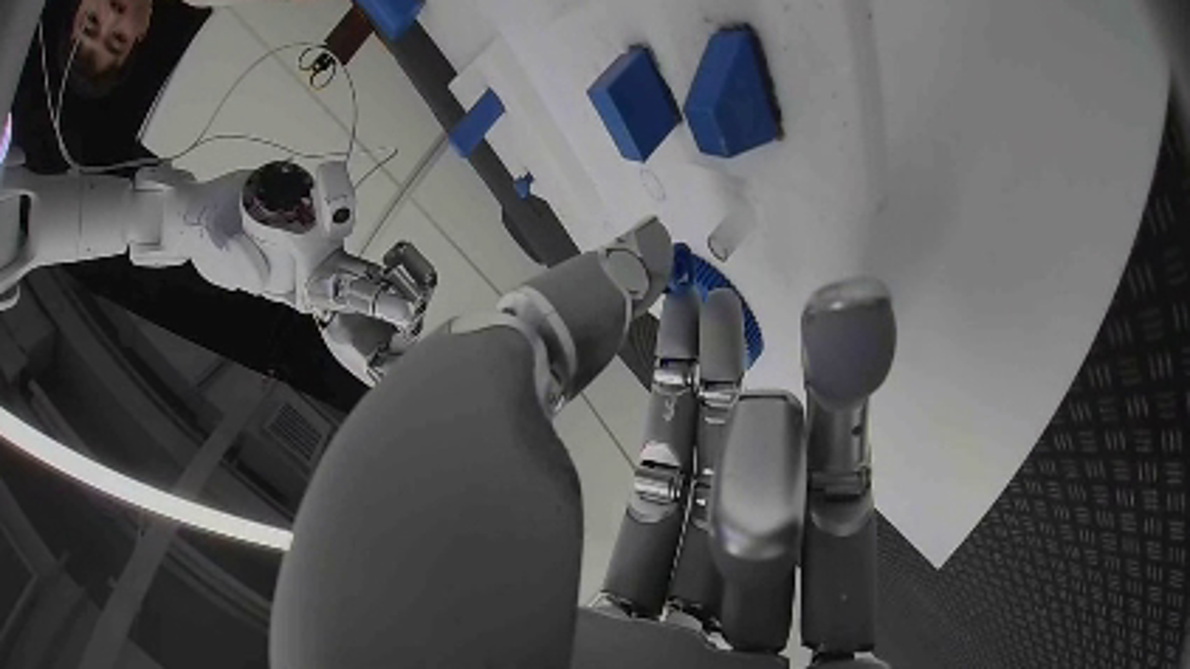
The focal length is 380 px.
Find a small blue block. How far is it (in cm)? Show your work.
Position in the image: (633, 97)
Edge pixels: (613, 63), (658, 144)
Apparent span = √((658 - 613)² + (144 - 63)²) = 93 px
Physical span ≈ 2.3 cm
Depth = focal length · physical span / apparent span = 380 · 2.3 / 93 = 9.4 cm
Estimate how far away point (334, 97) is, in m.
1.017
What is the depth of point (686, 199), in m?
0.149
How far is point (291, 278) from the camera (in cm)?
28.5
